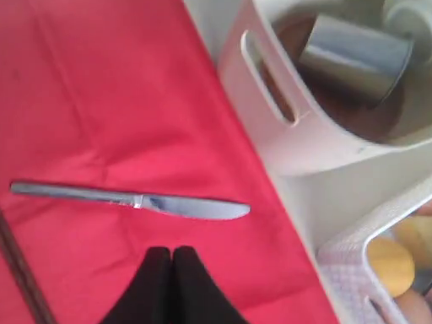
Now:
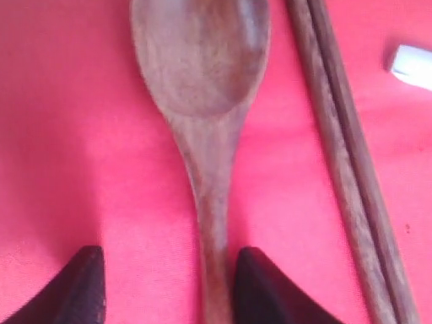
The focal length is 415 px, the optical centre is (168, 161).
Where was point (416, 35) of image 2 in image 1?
[20, 176]
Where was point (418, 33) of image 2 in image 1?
[21, 175]
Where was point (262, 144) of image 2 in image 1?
out of view
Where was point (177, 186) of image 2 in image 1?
out of view
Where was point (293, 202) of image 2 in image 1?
out of view
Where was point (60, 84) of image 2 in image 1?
out of view
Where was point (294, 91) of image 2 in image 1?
out of view
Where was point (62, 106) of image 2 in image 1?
out of view
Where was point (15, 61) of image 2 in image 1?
out of view
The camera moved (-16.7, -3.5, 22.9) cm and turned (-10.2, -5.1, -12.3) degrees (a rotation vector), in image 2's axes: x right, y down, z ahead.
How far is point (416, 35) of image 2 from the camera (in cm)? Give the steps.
Match in image 1: (20, 176)
Lens distortion: small
Corrected for the turn = (20, 176) rotated by (10.2, 5.1, 12.3) degrees = (66, 75)
Parallax in x = 66 - 416 = -350 px
Pixels from centre = 66 - 168 = -102 px
Depth = (focal length * move right - pixels from centre * move ahead) / parallax = (415 * (-16.7) - (-102) * 22.9) / (-350) = (-6930.5 - (-2335.8)) / (-350) = -4594.7 / (-350) = 13.1 cm
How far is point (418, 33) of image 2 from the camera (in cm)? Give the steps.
Match in image 1: (21, 175)
Lens distortion: small
Corrected for the turn = (21, 175) rotated by (10.2, 5.1, 12.3) degrees = (67, 74)
Parallax in x = 67 - 418 = -351 px
Pixels from centre = 67 - 168 = -101 px
Depth = (focal length * move right - pixels from centre * move ahead) / parallax = (415 * (-16.7) - (-101) * 22.9) / (-351) = (-6930.5 - (-2312.9)) / (-351) = -4617.6 / (-351) = 13.2 cm
